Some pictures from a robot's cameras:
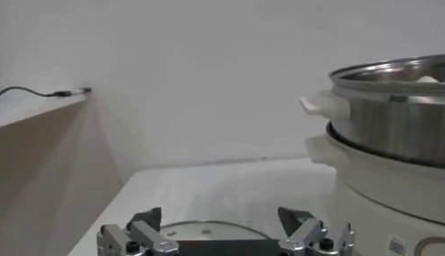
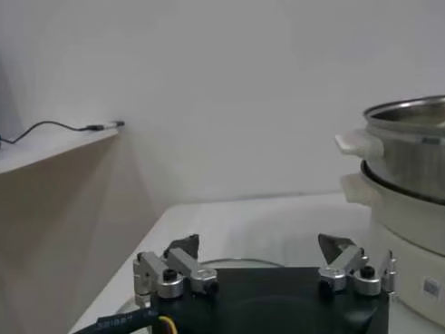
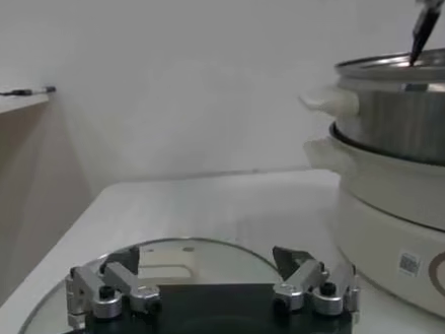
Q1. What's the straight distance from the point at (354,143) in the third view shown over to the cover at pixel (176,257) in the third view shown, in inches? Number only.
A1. 7.9

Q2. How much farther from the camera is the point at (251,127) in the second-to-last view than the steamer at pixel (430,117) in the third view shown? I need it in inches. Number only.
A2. 16.5

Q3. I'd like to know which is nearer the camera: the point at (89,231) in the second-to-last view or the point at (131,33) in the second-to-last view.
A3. point at (131,33) in the second-to-last view

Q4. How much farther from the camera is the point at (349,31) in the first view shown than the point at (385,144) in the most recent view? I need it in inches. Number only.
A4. 13.2

